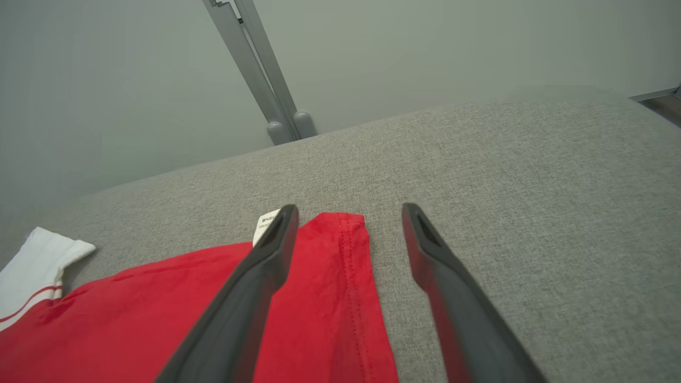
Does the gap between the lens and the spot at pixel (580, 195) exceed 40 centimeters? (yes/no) No.
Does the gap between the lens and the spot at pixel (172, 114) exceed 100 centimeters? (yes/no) No.
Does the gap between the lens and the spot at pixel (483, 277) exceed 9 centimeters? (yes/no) Yes.
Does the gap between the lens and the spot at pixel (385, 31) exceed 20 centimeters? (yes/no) Yes.
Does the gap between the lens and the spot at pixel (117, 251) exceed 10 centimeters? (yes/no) Yes.
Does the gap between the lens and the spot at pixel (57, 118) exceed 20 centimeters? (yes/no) Yes.
